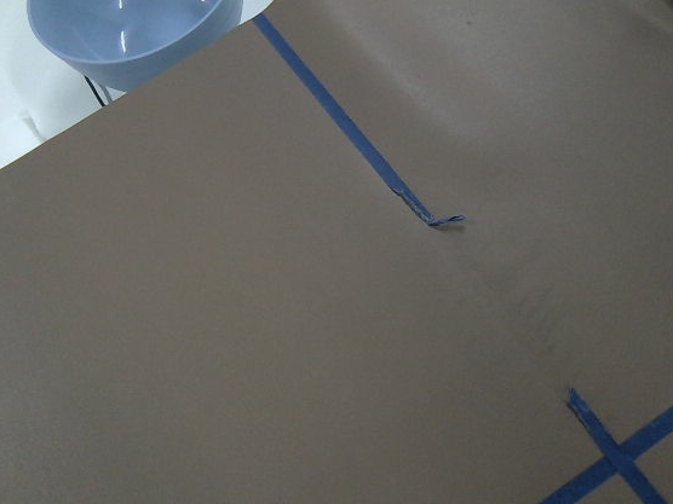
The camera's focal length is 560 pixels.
Query: Given 70 cm, is the surface at 101,475 nearer the camera than that? Return a boolean.
Result: true
Query: Is it the case that the surface at 442,307 is closer to the camera than the surface at 320,48? Return a boolean.
Result: true
Query: What's the as-the-crow-flies distance from the surface at 329,468 to the surface at 638,278? Measure in centimetres.
Result: 21.0 cm
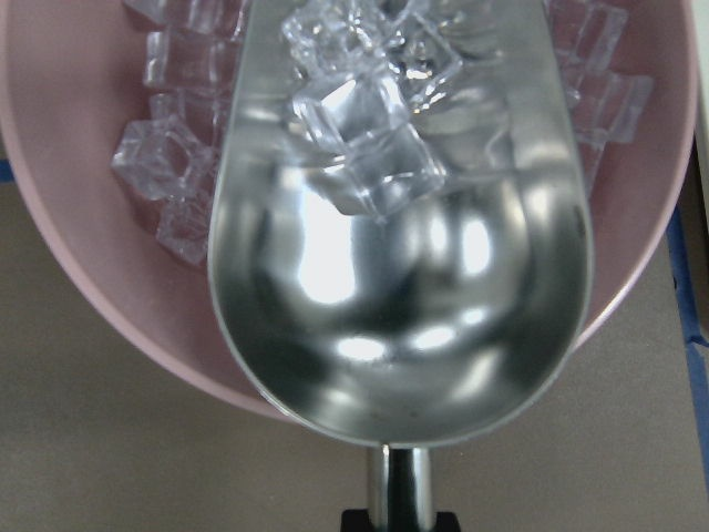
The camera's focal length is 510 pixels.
Query: Given 10 cm, is the surface at 664,338 nearer the camera than that? Return a boolean.
Result: false
Query: Is it the case that the surface at 168,256 is closer to the camera than the surface at 147,303? Return a boolean.
Result: false
Query: What's the as-the-crow-flies distance from the surface at 168,256 to the surface at 434,156? Measure in centimetres.
Result: 9.7 cm
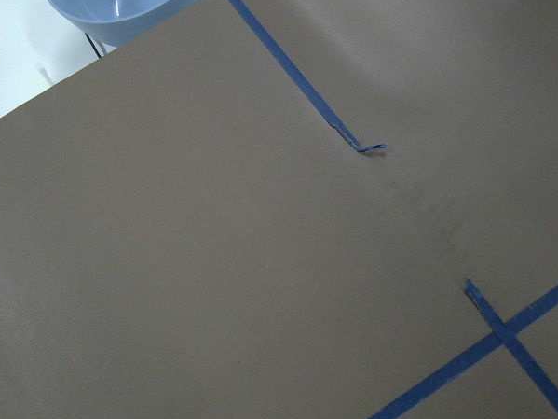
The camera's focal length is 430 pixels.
Query: Given 23 cm, is the surface at 477,216 nearer the camera than that? Return a boolean.
Result: false
Query: What's the as-the-crow-flies distance from the surface at 309,121 to the surface at 324,109? Measure in centimetres.
Result: 1.7 cm
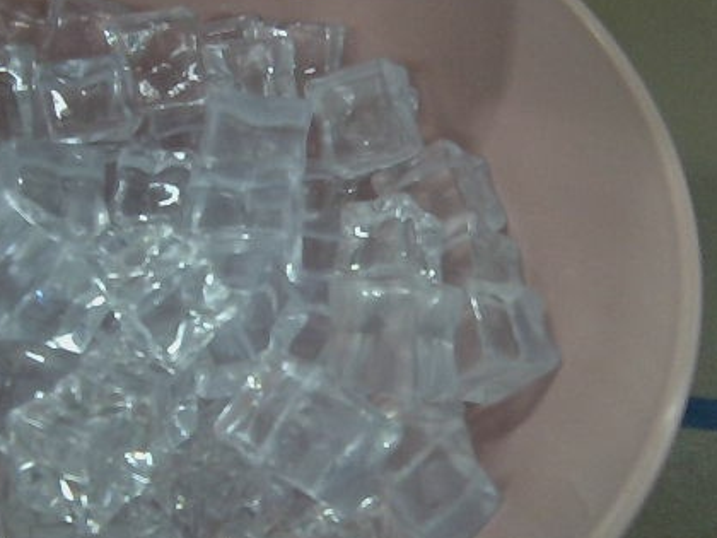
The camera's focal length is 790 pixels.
Query: Given 60 cm, is the surface at 712,287 nearer the camera than that? Return a boolean.
Result: true
Query: What's the as-the-crow-flies distance from the surface at 707,494 to the surface at 60,65? Measure in centimetres.
Result: 21.5 cm
